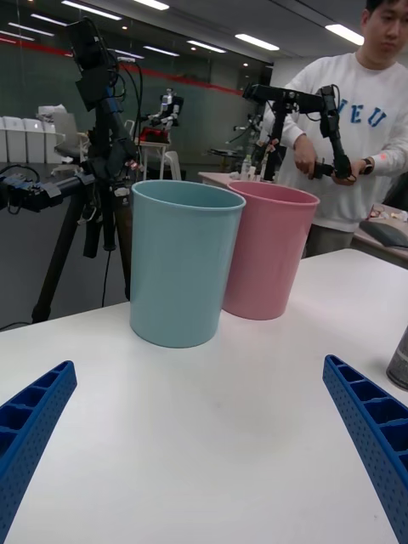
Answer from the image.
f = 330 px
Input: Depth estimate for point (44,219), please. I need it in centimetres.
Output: 292.2
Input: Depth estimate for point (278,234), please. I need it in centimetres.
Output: 50.1
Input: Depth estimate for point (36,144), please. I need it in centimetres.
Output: 377.1
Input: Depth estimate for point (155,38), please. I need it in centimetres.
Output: 443.4
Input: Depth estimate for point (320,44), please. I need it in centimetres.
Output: 455.4
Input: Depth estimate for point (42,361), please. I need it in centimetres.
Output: 40.6
